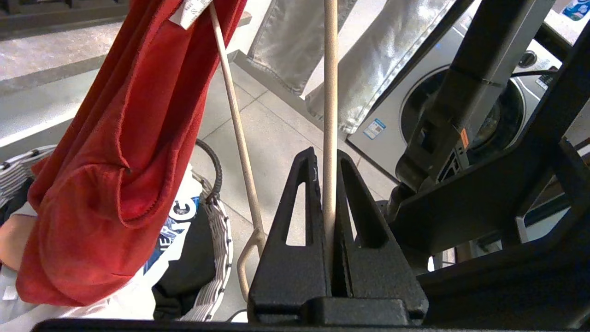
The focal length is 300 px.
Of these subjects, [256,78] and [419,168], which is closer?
[419,168]

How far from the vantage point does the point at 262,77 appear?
153.9 cm

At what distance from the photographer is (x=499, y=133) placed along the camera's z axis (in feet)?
4.437

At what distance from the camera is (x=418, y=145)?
1.569 ft

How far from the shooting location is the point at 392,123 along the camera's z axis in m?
1.486

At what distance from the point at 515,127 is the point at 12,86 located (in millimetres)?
1708

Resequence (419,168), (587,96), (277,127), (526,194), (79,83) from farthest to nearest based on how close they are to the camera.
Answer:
(277,127) → (79,83) → (419,168) → (526,194) → (587,96)

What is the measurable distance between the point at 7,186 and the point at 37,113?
0.388 meters

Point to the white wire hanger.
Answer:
[330, 115]

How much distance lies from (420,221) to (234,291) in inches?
29.42

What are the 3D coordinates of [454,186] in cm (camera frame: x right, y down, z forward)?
(10.0, 0.9, 18.5)

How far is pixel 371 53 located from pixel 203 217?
1.631 ft

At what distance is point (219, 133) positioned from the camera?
3.864 feet

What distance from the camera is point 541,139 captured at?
0.148 metres

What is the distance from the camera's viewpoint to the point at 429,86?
1333 mm

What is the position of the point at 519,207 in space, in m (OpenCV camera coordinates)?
(0.129, 0.021, 0.169)

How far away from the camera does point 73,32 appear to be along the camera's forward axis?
0.720 m

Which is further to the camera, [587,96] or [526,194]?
[526,194]
